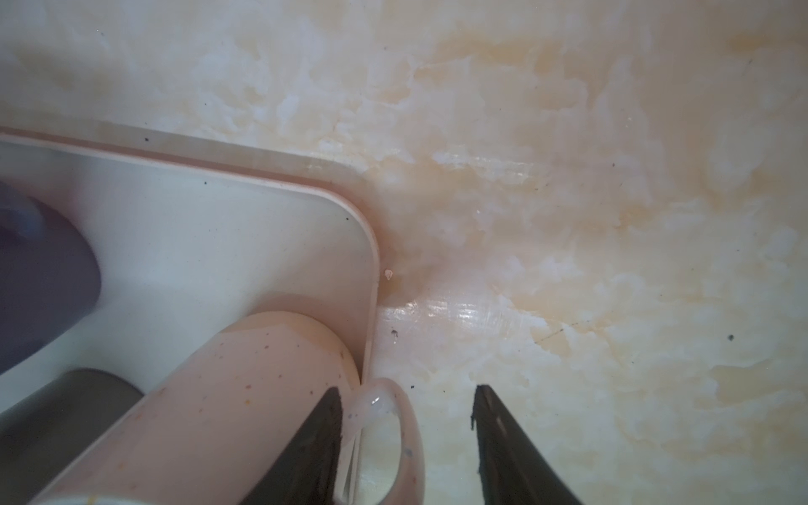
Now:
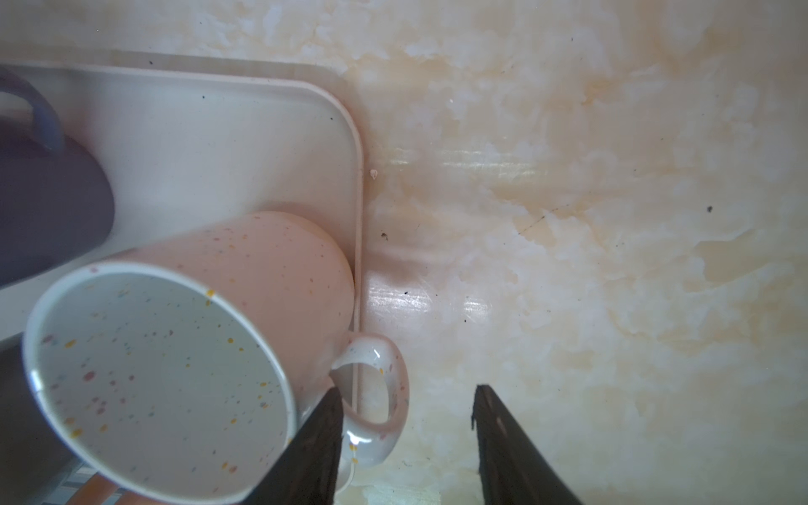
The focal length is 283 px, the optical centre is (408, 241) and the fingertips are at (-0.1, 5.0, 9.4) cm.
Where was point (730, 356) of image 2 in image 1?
[729, 466]
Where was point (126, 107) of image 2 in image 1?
[117, 186]
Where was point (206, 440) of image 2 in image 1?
out of view
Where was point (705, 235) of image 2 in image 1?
[722, 360]
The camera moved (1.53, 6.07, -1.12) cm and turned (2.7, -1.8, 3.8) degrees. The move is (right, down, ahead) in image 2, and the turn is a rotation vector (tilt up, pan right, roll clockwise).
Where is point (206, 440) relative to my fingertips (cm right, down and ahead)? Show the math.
In image 1: out of view, so can't triangulate
Depth by eye ~ 11.8 cm
Right of the camera ~ -8.4 cm
Down from the camera ~ 7.8 cm
From the fingertips = (right, down, depth) - fingertips = (-8.4, 7.8, 11.8) - (-0.1, 5.0, 9.4) = (-8.3, 2.8, 2.4) cm
Would closing now pinch that exact spot? no
